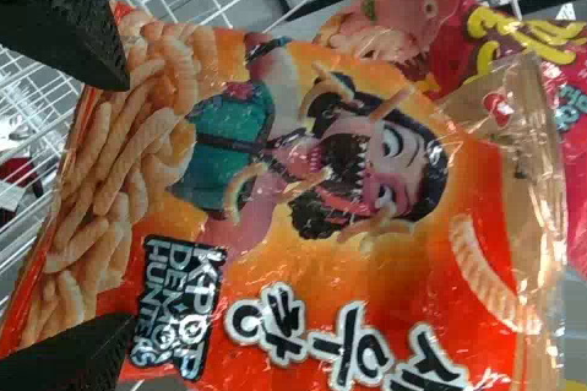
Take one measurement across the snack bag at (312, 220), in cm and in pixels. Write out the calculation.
Physical size ≈ 18.7 cm
Edge pixels: (67, 150), (554, 289)
Apparent size = √((554 − 67)² + (289 − 150)²) = 506 px
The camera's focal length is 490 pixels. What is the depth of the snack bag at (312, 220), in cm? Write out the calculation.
Depth = focal length × physical size / apparent size = 490 × 18.7 / 506 = 18.1 cm
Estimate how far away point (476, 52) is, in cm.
23.4
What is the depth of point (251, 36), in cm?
18.9
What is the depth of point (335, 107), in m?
0.174
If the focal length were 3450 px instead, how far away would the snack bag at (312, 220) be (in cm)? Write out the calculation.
Depth = focal length × physical size / apparent size = 3450 × 18.7 / 506 = 127.5 cm
